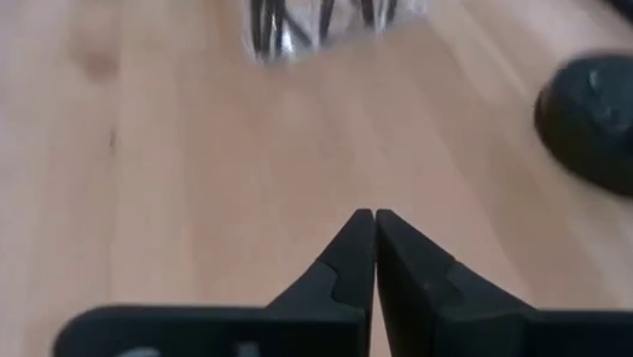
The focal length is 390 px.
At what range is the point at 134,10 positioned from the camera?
390 mm

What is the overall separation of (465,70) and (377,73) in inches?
3.08

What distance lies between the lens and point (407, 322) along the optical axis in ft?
0.24

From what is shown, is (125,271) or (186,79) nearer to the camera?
(125,271)

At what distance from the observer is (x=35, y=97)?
0.32 metres

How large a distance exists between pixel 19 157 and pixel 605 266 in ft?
1.31

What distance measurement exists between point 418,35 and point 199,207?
0.25m

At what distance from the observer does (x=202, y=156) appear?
28.6cm

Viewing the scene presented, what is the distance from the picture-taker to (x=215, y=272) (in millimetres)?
236

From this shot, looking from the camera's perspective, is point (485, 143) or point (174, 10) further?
point (174, 10)

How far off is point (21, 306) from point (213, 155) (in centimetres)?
14.1

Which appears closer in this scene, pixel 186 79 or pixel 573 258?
pixel 573 258

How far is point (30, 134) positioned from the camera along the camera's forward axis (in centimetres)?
30.0

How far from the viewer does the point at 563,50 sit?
1.147 ft

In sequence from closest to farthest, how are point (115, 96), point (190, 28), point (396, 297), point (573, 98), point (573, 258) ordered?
1. point (396, 297)
2. point (573, 258)
3. point (573, 98)
4. point (115, 96)
5. point (190, 28)

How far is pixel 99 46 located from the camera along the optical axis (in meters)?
0.36

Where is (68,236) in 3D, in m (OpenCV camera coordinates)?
(-0.156, 0.036, 0.253)

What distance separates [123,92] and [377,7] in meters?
0.23

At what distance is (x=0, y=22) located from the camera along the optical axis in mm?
380

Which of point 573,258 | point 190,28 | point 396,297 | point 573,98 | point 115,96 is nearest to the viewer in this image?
point 396,297

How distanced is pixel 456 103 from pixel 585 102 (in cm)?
9.1

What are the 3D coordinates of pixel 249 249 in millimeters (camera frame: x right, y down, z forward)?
(-41, 44, 244)

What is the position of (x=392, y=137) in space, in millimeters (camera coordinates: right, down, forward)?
(57, -31, 294)
